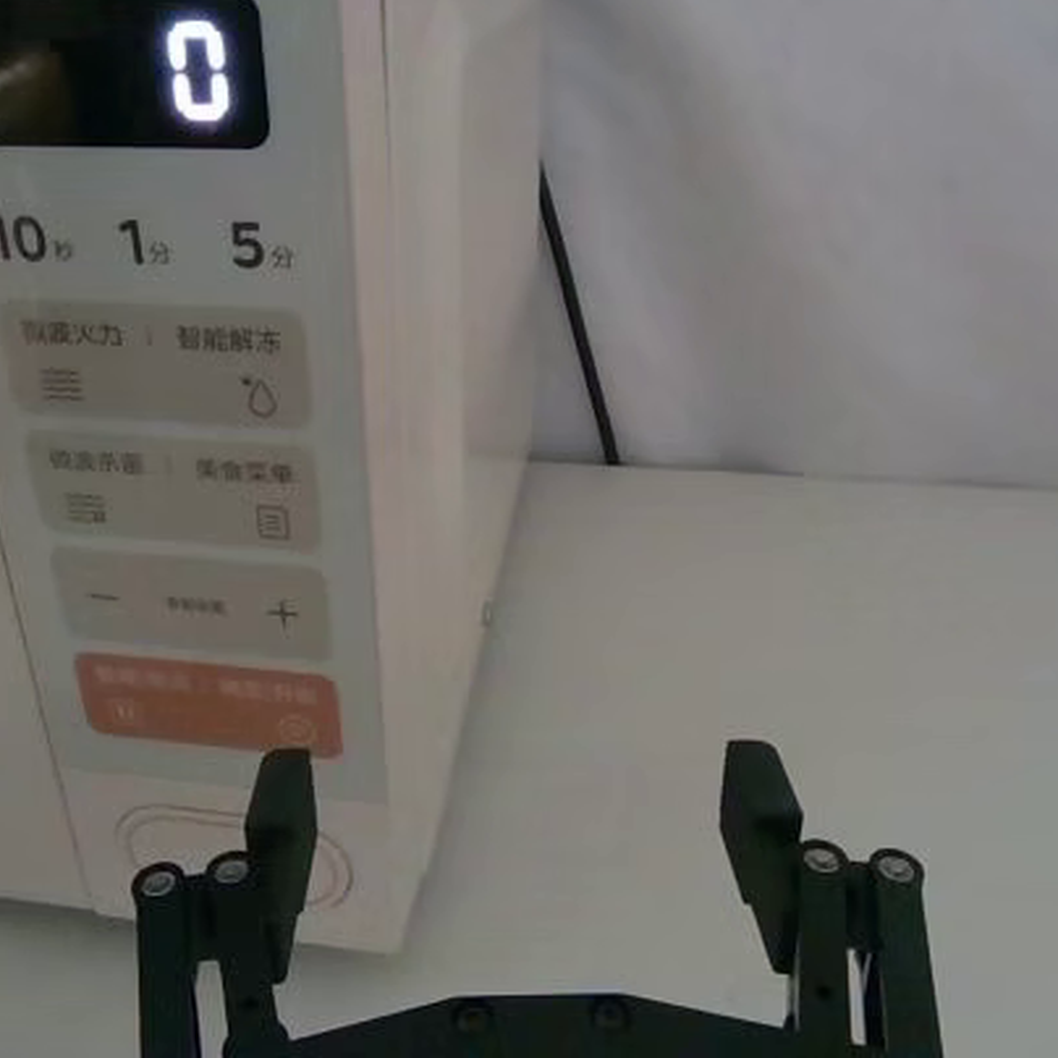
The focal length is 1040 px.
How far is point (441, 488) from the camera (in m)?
0.243
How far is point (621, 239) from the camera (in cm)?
45.2
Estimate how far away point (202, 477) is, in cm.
19.1
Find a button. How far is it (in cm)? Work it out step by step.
Position in the image: (145, 697)
Endpoints: (81, 693), (339, 717)
Apparent size = √((339 − 81)² + (717 − 693)²) = 259 px
Real size ≈ 5.7 cm
Distance from the camera = focal length × real size / apparent size = 1040 × 5.7 / 259 = 22.9 cm
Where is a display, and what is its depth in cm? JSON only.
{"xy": [64, 69], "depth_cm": 16.2}
